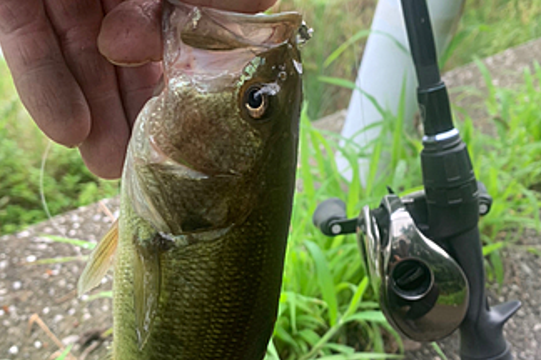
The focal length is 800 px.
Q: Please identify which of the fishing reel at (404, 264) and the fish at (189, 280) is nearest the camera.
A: the fish
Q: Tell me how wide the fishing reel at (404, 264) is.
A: 8.3 cm
